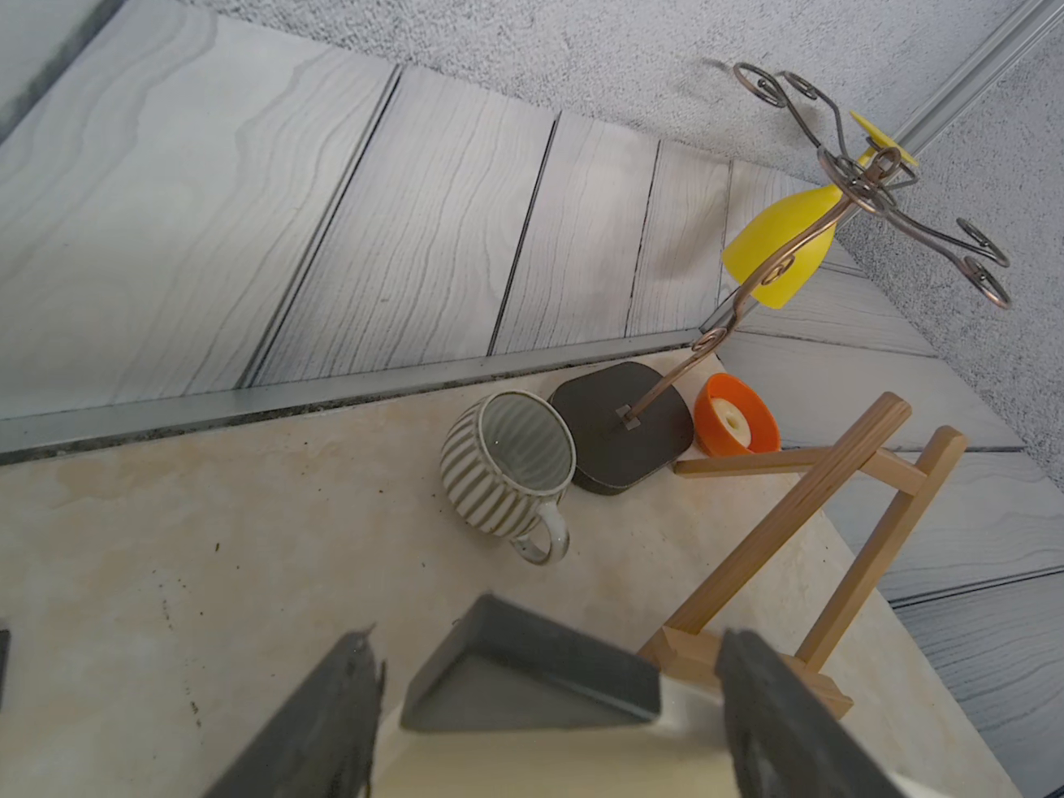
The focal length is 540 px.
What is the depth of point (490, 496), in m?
0.38
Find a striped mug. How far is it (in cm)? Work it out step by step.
Location: (500, 473)
Edges: (439, 469), (571, 481)
Apparent size = √((571 − 439)² + (481 − 469)²) = 133 px
Actual size ≈ 9.8 cm
Distance = focal length × actual size ÷ apparent size = 540 × 9.8 ÷ 133 = 39.8 cm
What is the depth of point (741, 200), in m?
0.61
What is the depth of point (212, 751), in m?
0.28
